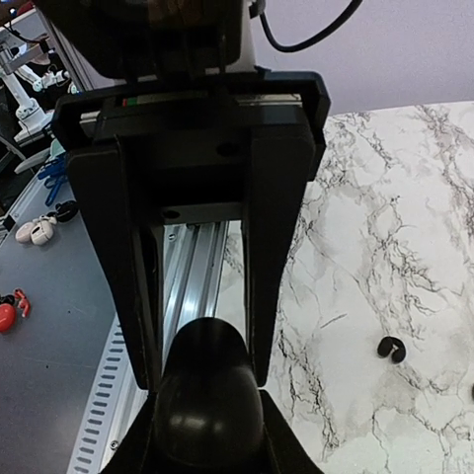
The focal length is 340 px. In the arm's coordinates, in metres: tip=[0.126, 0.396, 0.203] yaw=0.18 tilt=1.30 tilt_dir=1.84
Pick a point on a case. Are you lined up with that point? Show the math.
Case: at (206, 396)
Going straight down, the gripper lands at: (209, 407)
Error right in the image ~ 0.009 m
Error up in the image ~ -0.009 m (as if seen from straight overhead; perspective puts the point's pixel above the landing spot)
Image right, in the arm's axes = (cos(yaw), sin(yaw)) = (cos(0.18), sin(0.18)) = (0.984, 0.179)
Image up, in the arm's axes = (-sin(yaw), cos(yaw)) = (-0.179, 0.984)
Move = error right * image right + error up * image up = 0.009 * (0.984, 0.179) + (-0.009) * (-0.179, 0.984) = (0.010, -0.007) m
New position = tip + move = (0.126, 0.396) + (0.010, -0.007) = (0.136, 0.389) m
Distance to move = sqrt(0.010**2 + (-0.007)**2) = 0.012 m
Lined up (within 0.02 m)? 0.012 < 0.02, so yes
